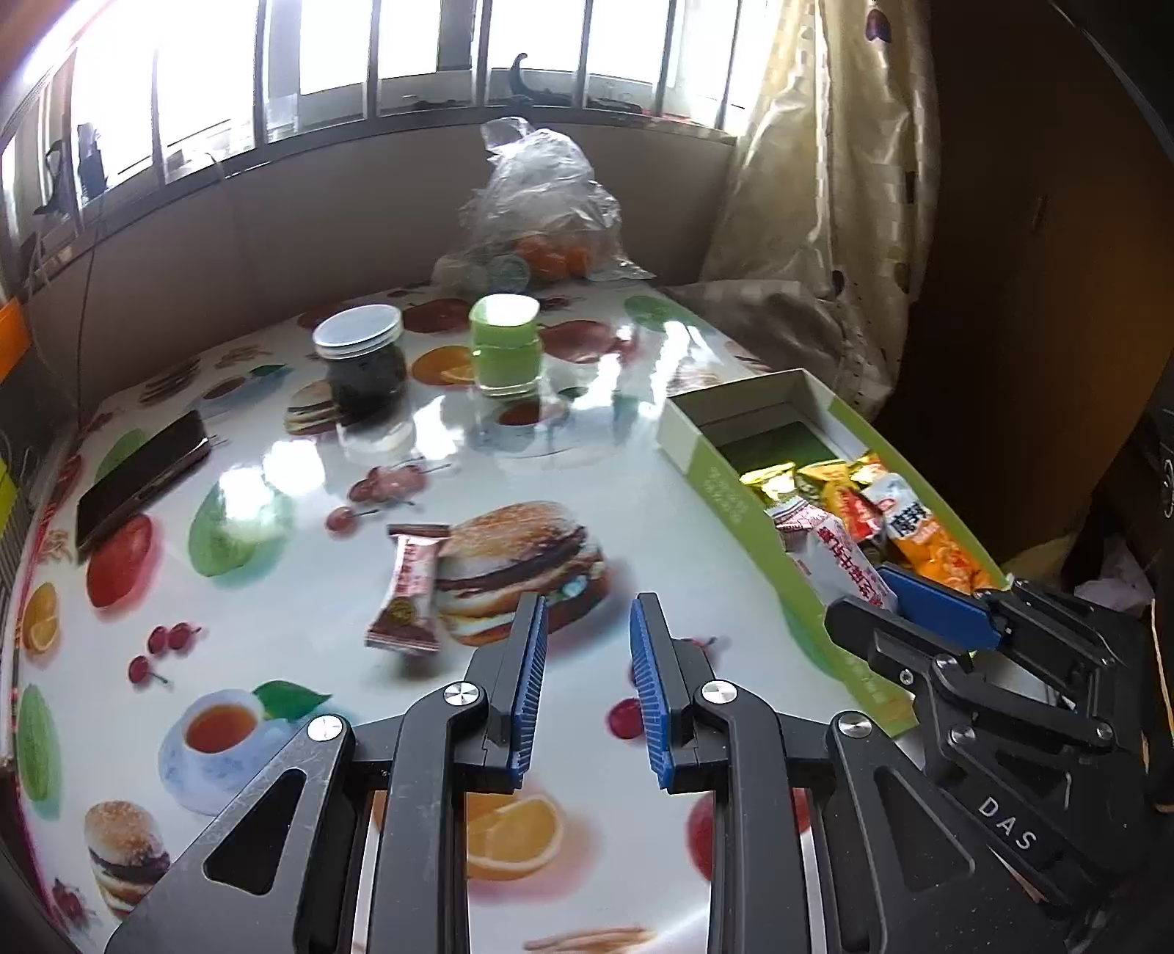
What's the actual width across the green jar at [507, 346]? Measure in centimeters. 5.1 centimeters
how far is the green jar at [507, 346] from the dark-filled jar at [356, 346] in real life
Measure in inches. 4.3 inches
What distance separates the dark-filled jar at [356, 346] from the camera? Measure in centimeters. 27.7 centimeters
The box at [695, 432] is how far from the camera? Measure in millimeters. 261 millimeters
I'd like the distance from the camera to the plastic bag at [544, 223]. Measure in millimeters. 412 millimeters
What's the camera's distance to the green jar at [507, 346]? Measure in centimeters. 30.3 centimeters
